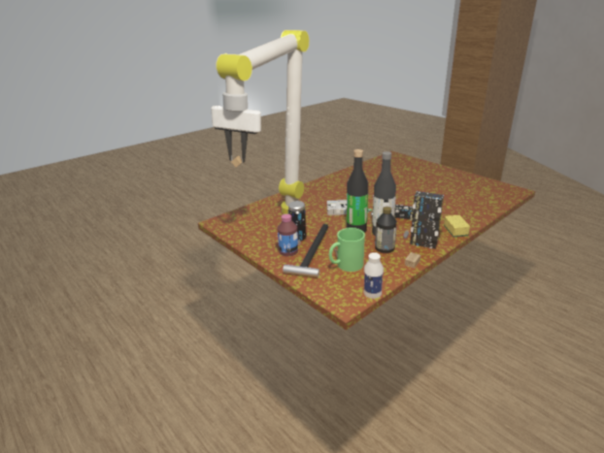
(1) Where along the depth axis is the spot at (448,208), counting from the camera?
Solution: 1.65 m
(2) Where along the depth axis is the bottle at (373,276), counting from the camera?
Solution: 1.14 m
(3) Where along the depth axis is the spot at (280,249), counting from the camera?
Solution: 1.39 m
